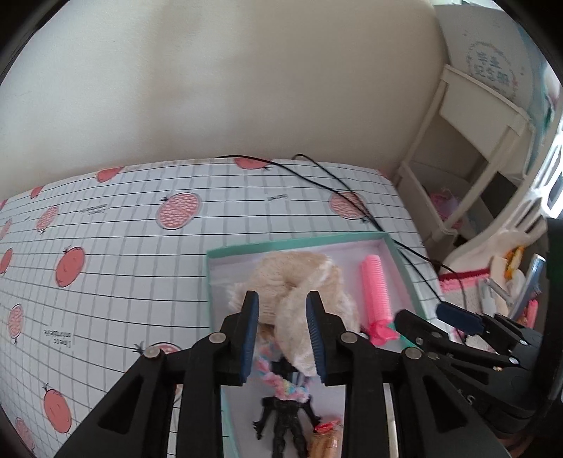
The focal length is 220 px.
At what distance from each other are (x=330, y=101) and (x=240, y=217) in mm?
283

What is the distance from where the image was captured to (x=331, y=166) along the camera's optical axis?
14.84 inches

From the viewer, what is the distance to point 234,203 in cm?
29.8

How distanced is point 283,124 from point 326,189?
16.2 cm

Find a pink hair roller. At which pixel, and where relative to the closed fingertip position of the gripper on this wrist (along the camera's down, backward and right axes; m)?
[375,293], offset (0.021, -0.087, 0.106)

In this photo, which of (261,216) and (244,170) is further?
(244,170)

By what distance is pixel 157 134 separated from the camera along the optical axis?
348mm

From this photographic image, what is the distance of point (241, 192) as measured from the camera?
0.313m

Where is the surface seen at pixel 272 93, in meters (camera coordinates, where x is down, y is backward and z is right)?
(-0.268, -0.322, -0.015)

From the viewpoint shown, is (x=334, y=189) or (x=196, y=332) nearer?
(x=196, y=332)

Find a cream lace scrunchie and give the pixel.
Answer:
(299, 282)

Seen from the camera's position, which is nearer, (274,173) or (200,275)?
(200,275)

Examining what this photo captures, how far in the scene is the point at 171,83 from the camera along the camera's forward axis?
271mm

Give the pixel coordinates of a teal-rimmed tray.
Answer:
(281,244)

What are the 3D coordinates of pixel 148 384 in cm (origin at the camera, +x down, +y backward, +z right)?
(4.6, -4.9, -4.3)

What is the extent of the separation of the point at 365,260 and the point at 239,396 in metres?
0.205

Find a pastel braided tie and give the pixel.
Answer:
(278,383)

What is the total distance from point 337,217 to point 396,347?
197 millimetres

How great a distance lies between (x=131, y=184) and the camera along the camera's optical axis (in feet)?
0.977

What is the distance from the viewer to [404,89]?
0.301 metres

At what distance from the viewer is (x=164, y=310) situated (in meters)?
0.202
